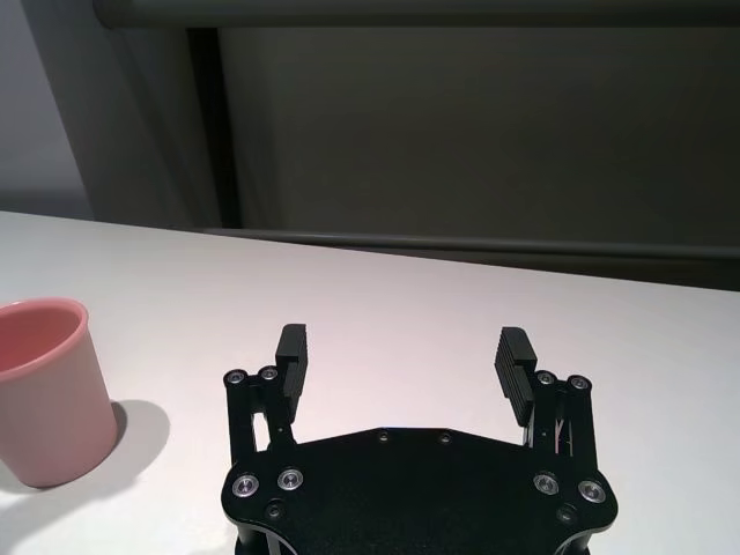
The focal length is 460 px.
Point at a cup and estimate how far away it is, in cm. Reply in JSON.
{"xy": [47, 386], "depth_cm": 21.1}
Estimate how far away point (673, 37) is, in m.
0.734
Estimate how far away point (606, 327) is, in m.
0.366
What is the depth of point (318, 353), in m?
0.339
